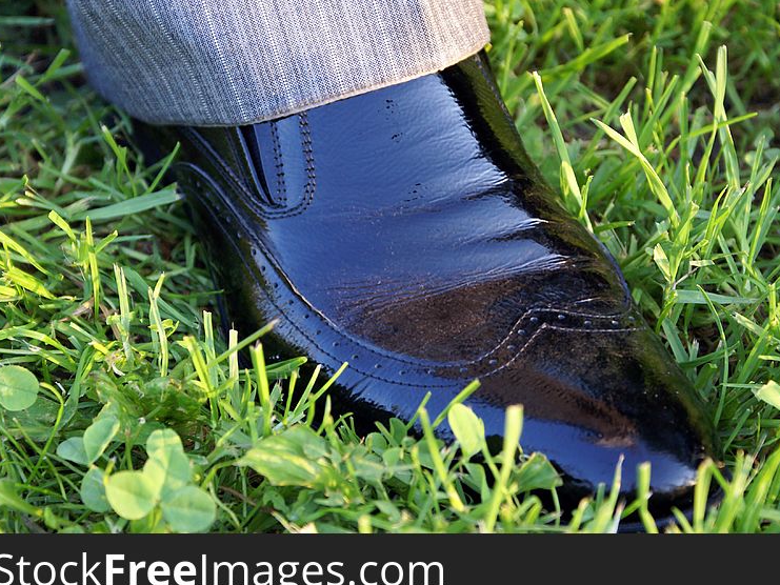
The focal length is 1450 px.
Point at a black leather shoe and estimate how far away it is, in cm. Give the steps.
Location: (438, 274)
Edge pixels: (139, 126), (707, 450)
Size in pixels = √((707 - 139)² + (450 - 126)²) = 654 px
True size ≈ 19.0 cm
Distance from the camera = focal length × true size / size in pixels = 1450 × 19.0 / 654 = 42.1 cm
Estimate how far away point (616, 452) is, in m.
0.380
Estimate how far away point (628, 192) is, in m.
0.483
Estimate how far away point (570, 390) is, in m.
0.392
